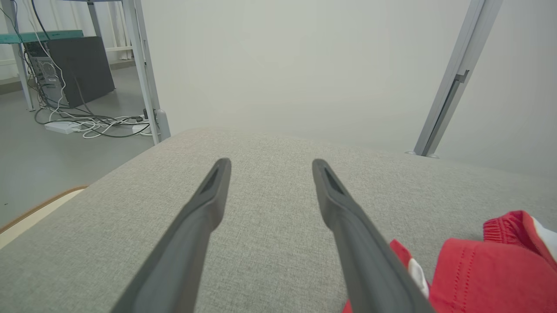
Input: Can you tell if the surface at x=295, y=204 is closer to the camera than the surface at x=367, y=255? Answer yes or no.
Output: no
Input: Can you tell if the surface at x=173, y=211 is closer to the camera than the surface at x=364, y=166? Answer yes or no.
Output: yes
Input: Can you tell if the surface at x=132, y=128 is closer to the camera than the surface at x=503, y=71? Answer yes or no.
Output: no
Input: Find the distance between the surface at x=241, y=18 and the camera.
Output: 64.1 centimetres
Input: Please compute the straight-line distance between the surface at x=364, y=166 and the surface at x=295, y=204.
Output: 15.7 centimetres
